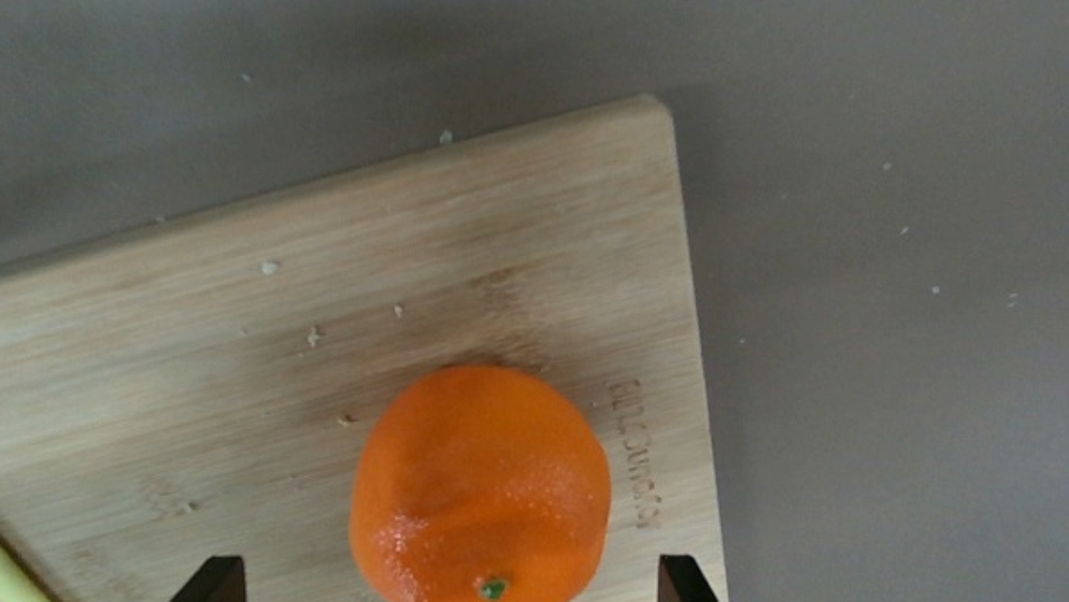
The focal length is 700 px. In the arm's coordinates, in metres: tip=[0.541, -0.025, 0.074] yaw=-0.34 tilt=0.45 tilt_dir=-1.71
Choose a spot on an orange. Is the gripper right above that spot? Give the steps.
Orange: at (482, 498)
Where the gripper would land: (452, 538)
Offset right in the picture ≈ 0.008 m
Offset up in the picture ≈ 0.008 m
Picture right, in the arm's axes = (cos(yaw), sin(yaw)) = (cos(-0.34), sin(-0.34)) = (0.943, -0.333)
Picture up, in the arm's axes = (-sin(yaw), cos(yaw)) = (0.333, 0.943)
Move = offset right · picture right + offset up · picture up = 0.008 · (0.943, -0.333) + 0.008 · (0.333, 0.943) = (0.010, 0.005) m
New position = tip + move = (0.541, -0.025) + (0.010, 0.005) = (0.551, -0.020) m
Distance to move = √(0.010² + 0.005²) = 0.011 m
Lined up (within 0.02 m)? 0.011 < 0.02, so yes
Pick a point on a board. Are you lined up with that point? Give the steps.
Board: at (150, 402)
Where the gripper would land: (452, 538)
Offset right in the picture ≈ -0.088 m
Offset up in the picture ≈ 0.008 m
Picture right, in the arm's axes = (cos(yaw), sin(yaw)) = (cos(-0.34), sin(-0.34)) = (0.943, -0.333)
Picture up, in the arm's axes = (-sin(yaw), cos(yaw)) = (0.333, 0.943)
Move = offset right · picture right + offset up · picture up = -0.088 · (0.943, -0.333) + 0.008 · (0.333, 0.943) = (-0.080, 0.037) m
New position = tip + move = (0.541, -0.025) + (-0.080, 0.037) = (0.461, 0.012) m
Distance to move = √((-0.080)² + 0.037²) = 0.088 m
Lined up (within 0.02 m)? 0.088 ≥ 0.02, so no
